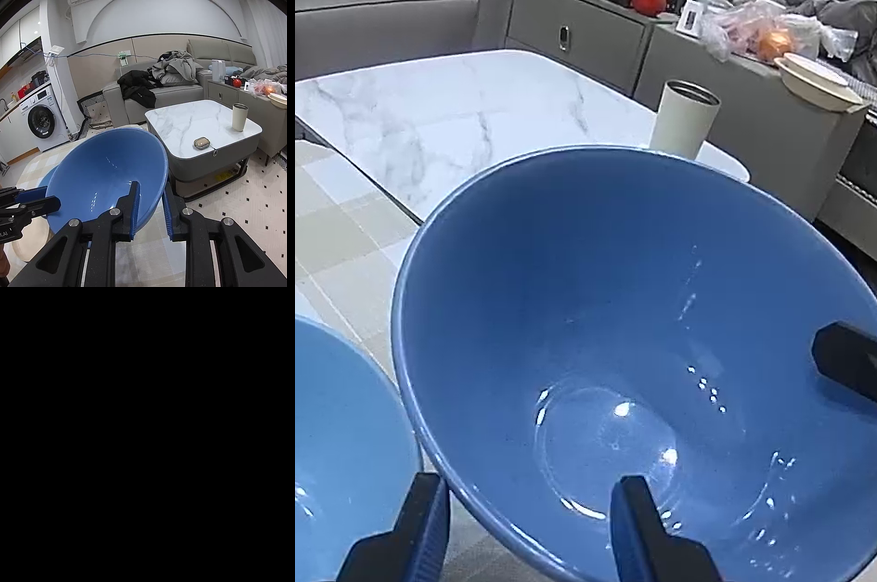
What distance is pixel [841, 459] from the camera at, in inches? Use a full sentence. Answer: In this image, the depth of pixel [841, 459] is roughly 7.2 inches.
Depth of the large blue bowl at [640, 362] from the viewer, in inches? Use a full sentence. Answer: From the viewpoint of this photo, the large blue bowl at [640, 362] is 9.3 inches away.
Let me check the distance from pixel [806, 81] to the large blue bowl at [640, 362]. (in inches) Reply in plain English. Answer: Straight-line distance, pixel [806, 81] to the large blue bowl at [640, 362]: 55.6 inches.
Pixel [608, 402] or pixel [469, 291]: which one is nearer the camera? Use a full sentence. Answer: Between pixel [608, 402] and pixel [469, 291], the one closer to the camera is pixel [469, 291].
Compute the depth of pixel [806, 81] in camera coordinates. (in inches) Use a full sentence. Answer: The photo places pixel [806, 81] at a depth of 54.3 inches.
Hey, which is nearer the camera, pixel [714, 88] or pixel [316, 301]? Use a full sentence. Answer: The nearer to the camera, of pixel [714, 88] and pixel [316, 301], is pixel [316, 301].
